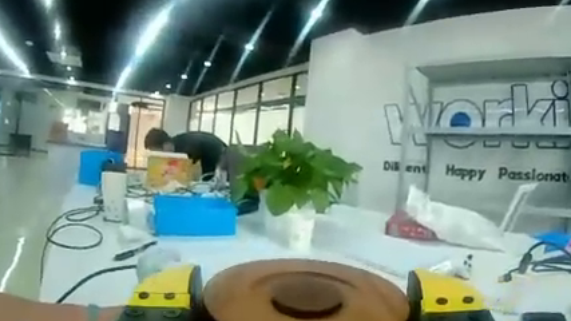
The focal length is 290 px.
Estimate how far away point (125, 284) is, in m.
0.33
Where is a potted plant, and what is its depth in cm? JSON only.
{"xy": [300, 178], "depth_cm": 77.5}
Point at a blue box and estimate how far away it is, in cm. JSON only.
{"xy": [187, 216], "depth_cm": 65.2}
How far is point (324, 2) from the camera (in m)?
3.19
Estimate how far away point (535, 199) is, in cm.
190.1
